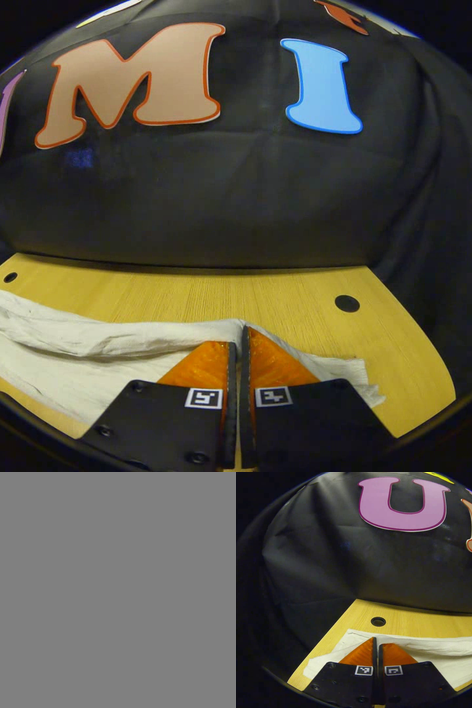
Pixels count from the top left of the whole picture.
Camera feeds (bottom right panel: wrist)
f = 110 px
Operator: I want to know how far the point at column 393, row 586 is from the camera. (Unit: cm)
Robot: 36.7 cm from the camera.
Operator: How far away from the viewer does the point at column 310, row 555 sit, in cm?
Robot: The camera is 37.3 cm from the point at column 310, row 555.
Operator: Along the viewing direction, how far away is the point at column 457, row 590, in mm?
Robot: The camera is 257 mm from the point at column 457, row 590.
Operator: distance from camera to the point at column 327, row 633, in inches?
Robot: Maybe 11.8 in.
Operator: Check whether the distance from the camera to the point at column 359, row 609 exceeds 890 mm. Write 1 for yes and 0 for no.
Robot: 0
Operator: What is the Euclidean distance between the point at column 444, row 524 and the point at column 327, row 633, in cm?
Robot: Looks like 54.1 cm.
